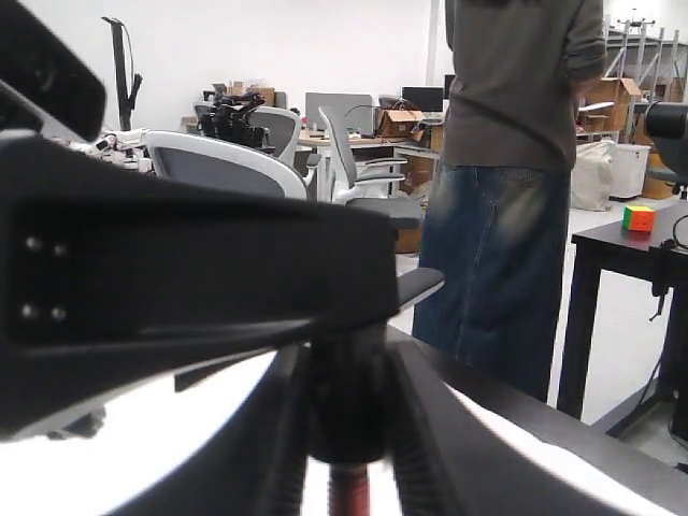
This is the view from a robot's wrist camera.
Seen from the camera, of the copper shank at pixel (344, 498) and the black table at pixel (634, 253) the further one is the black table.
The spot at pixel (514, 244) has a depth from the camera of 1086 millimetres.
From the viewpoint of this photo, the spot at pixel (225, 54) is 4714 millimetres away.
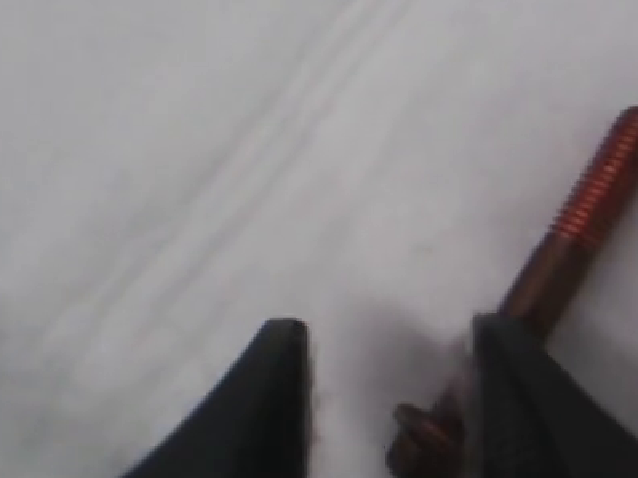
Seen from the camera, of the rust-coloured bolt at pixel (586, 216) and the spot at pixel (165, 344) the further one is the spot at pixel (165, 344).
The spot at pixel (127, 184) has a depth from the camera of 166 millimetres.
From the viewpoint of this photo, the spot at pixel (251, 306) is 157 millimetres away.
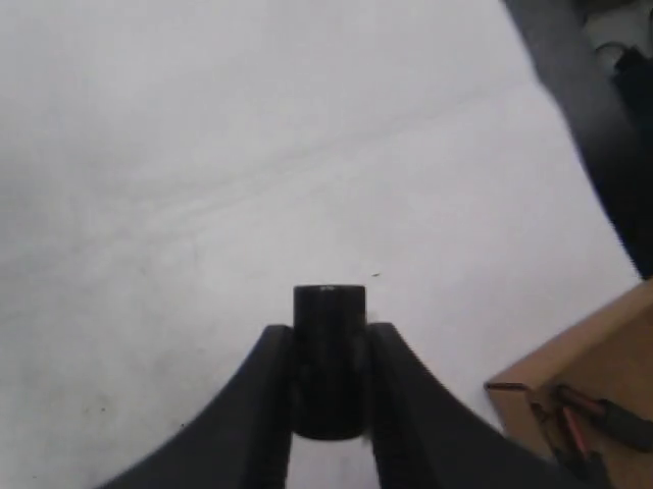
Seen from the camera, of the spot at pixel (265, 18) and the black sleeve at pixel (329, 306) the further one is the spot at pixel (265, 18).
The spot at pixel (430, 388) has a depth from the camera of 86 millimetres.
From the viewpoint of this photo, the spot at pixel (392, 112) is 384 millimetres away.
